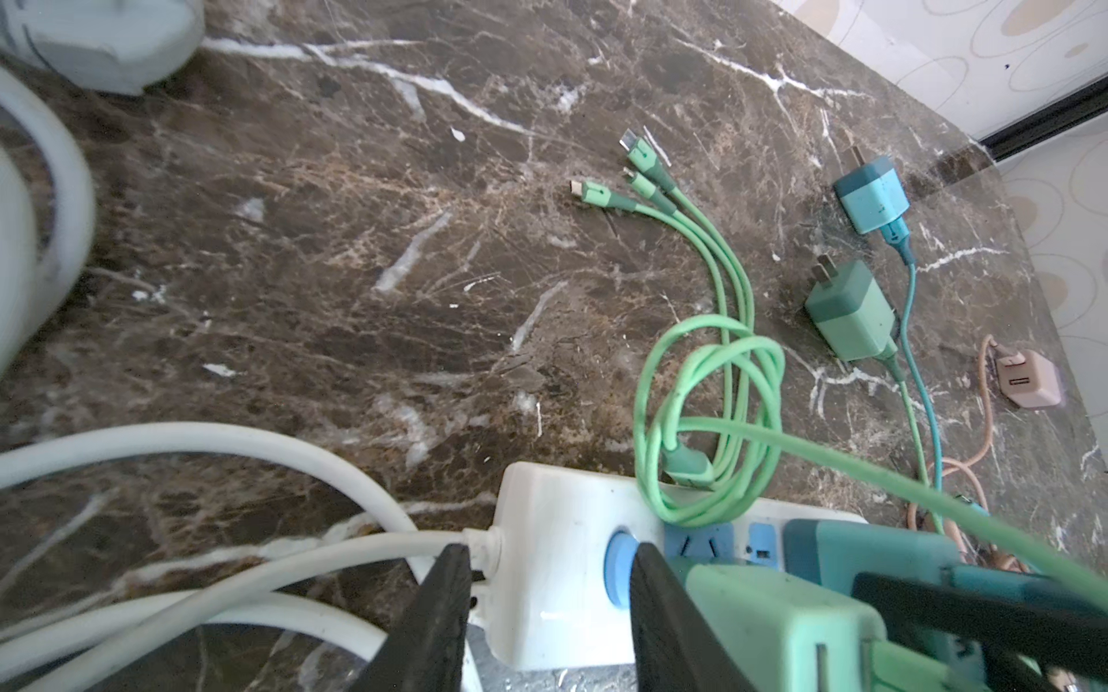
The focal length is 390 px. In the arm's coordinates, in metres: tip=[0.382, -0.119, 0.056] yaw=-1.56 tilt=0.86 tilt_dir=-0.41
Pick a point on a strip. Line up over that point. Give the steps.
Strip: at (557, 586)
Spot straight below the gripper: (515, 555)
Offset right in the picture ≈ 0.012 m
Offset up in the picture ≈ -0.008 m
Picture right, in the arm's axes = (cos(yaw), sin(yaw)) = (cos(-1.56), sin(-1.56)) = (0.011, -1.000)
Picture up, in the arm's axes = (-sin(yaw), cos(yaw)) = (1.000, 0.011)
Move = offset right × picture right + offset up × picture up = 0.012 × (0.011, -1.000) + (-0.008) × (1.000, 0.011) = (-0.008, -0.012) m
New position = tip + move = (0.382, -0.119) + (-0.008, -0.012) = (0.374, -0.131) m
Distance to move = √((-0.008)² + (-0.012)²) = 0.014 m
Lined up before the move (within 0.02 m)? 0.014 < 0.02, so yes
